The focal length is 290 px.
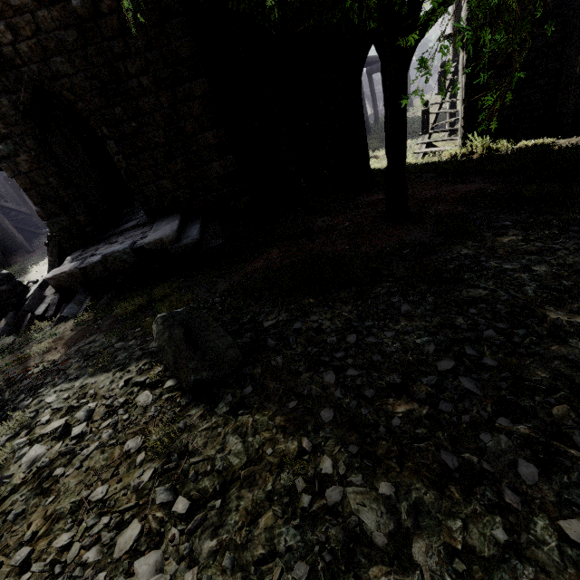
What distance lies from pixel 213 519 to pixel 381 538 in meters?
1.25

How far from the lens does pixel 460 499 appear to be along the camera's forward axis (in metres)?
1.98

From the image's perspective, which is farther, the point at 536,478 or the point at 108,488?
the point at 108,488

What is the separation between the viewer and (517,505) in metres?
1.87

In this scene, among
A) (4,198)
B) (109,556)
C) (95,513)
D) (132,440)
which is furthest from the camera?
(4,198)

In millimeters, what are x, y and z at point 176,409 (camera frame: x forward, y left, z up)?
(3369, 1321, -1385)

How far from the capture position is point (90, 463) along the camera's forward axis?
9.85 ft

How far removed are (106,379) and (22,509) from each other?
1766mm

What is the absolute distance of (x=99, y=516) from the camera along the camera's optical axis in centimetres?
248

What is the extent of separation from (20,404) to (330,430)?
15.2 ft

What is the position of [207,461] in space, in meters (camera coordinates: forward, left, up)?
(2.68, 0.77, -1.59)

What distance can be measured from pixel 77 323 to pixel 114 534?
17.4ft

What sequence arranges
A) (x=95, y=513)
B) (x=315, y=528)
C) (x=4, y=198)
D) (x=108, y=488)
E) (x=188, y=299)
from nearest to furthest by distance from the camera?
(x=315, y=528)
(x=95, y=513)
(x=108, y=488)
(x=188, y=299)
(x=4, y=198)

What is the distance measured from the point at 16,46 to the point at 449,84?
53.8 ft

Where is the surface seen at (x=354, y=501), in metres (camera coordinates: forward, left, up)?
(2.12, -0.47, -1.55)

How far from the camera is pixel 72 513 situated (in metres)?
2.57

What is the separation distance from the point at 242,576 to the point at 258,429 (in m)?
1.08

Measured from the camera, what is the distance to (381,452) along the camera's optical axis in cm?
237

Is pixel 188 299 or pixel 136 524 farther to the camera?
pixel 188 299

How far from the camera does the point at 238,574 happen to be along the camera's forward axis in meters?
1.92

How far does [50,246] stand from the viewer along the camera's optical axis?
9.44m

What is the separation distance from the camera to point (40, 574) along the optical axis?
2209 millimetres

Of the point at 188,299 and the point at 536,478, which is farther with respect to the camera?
the point at 188,299
